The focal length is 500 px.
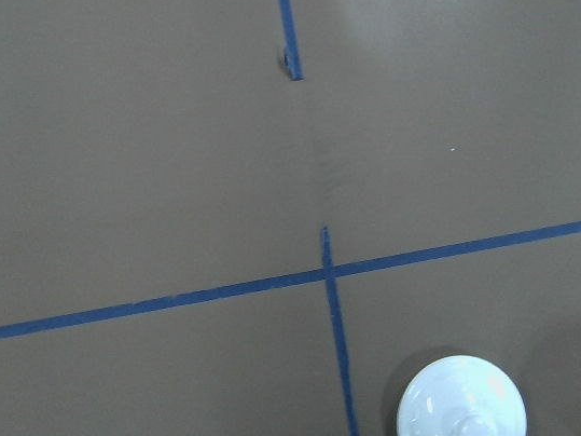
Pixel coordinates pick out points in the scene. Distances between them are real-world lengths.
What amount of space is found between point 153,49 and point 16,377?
29.9 centimetres

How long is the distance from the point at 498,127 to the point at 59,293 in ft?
1.34

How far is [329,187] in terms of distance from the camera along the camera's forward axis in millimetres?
440

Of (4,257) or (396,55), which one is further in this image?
(396,55)

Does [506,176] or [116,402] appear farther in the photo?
[506,176]

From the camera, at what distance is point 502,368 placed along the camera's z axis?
0.43 meters

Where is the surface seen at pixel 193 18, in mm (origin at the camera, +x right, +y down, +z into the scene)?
(-88, -181, 454)

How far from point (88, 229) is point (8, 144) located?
4.04 inches

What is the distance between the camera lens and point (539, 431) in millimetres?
425

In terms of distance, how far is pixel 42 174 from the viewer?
0.43m

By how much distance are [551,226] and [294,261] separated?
0.23m

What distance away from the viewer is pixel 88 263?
1.400 feet

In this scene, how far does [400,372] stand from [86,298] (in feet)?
0.89

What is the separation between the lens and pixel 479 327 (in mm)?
432

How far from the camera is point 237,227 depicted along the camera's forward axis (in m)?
0.43

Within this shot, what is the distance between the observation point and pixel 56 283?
42.4 centimetres

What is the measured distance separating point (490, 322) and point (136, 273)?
307 mm

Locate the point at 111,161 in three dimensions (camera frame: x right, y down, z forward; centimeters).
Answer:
(-15.4, -4.9, 43.7)

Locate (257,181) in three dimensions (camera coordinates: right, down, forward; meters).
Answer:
(-0.029, -0.032, 0.438)

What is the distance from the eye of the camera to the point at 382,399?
1.390ft
